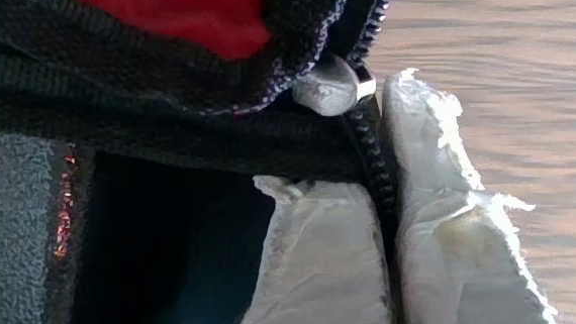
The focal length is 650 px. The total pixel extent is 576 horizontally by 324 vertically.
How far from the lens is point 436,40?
0.247 m

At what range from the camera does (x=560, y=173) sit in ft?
0.947

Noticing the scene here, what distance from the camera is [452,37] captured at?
246 millimetres

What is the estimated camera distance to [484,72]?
0.256 meters

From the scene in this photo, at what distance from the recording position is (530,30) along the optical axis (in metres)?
0.244

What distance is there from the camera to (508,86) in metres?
0.260
